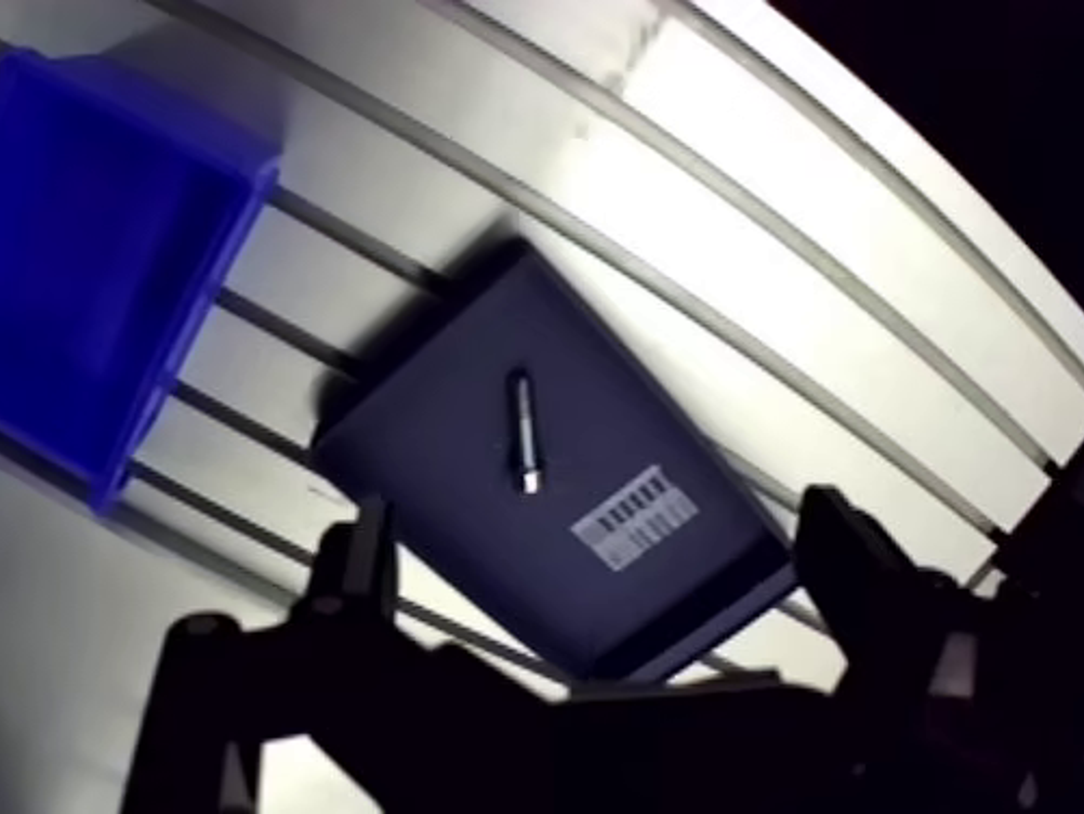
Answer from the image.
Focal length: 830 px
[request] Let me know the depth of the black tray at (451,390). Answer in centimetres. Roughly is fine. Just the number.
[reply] 35
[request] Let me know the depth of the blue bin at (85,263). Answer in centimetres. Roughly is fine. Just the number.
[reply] 33
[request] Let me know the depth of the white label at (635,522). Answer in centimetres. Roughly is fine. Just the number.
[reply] 38
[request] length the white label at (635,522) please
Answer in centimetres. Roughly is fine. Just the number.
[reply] 5
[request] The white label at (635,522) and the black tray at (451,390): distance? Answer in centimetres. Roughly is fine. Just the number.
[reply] 11
